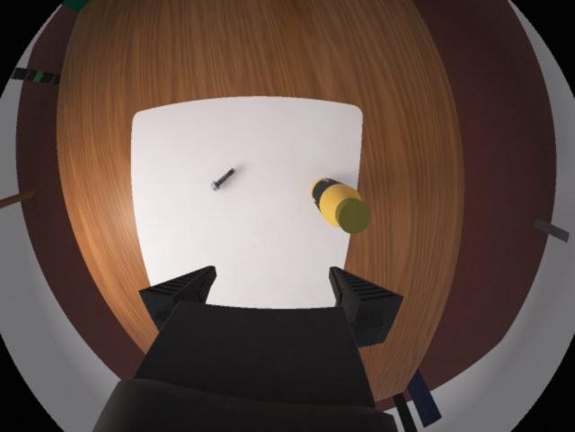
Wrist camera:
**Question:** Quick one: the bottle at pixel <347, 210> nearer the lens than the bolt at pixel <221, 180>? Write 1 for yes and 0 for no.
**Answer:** 1

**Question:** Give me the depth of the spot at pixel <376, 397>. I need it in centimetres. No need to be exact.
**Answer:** Approx. 53 cm

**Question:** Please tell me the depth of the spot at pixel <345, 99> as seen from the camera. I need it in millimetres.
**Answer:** Approx. 246 mm

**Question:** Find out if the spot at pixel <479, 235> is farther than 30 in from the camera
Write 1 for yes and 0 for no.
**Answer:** 1

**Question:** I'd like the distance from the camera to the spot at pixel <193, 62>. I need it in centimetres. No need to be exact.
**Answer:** Approx. 22 cm

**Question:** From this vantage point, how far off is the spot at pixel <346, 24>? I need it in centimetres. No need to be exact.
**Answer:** Approx. 20 cm

